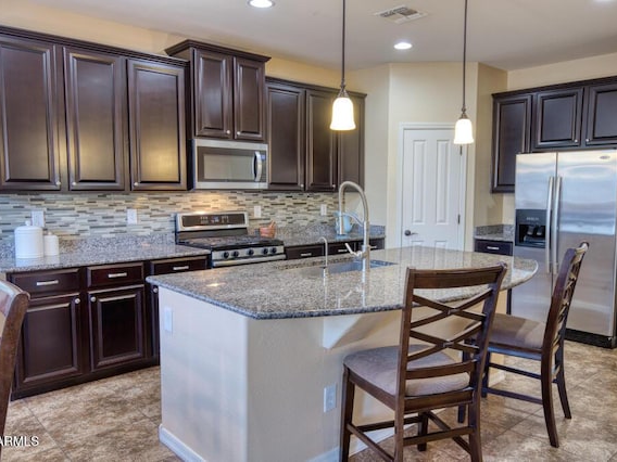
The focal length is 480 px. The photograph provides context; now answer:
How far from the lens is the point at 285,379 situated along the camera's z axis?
6.90 ft

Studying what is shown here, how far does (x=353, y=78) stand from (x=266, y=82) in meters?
1.36

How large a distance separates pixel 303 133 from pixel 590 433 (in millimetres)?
3386

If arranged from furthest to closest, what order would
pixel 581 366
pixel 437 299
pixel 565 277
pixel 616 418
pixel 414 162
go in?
pixel 414 162 → pixel 581 366 → pixel 616 418 → pixel 565 277 → pixel 437 299

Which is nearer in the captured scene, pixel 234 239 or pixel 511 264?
pixel 511 264

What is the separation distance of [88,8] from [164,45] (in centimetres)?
69

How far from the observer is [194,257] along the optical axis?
12.2ft

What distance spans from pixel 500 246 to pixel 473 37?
2.03m

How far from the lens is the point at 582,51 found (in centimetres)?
454

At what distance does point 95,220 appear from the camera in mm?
3764

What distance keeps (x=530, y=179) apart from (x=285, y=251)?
7.78 ft

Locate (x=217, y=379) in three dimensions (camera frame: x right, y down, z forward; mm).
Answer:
(-400, 653, 2125)

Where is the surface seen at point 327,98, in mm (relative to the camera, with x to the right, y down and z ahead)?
(196, -1376, 4997)

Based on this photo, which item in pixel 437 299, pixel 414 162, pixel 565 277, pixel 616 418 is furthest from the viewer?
pixel 414 162

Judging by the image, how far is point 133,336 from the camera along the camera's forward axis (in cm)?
347

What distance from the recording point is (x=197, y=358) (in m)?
2.25

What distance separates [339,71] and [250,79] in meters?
1.56

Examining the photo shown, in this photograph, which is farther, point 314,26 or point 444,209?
point 444,209

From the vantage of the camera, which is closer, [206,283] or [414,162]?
[206,283]

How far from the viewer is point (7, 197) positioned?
3.37m

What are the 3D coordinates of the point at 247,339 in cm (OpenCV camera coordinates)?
(-25, 44, 196)

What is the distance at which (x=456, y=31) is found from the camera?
4.00 metres

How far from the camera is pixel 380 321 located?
224 cm
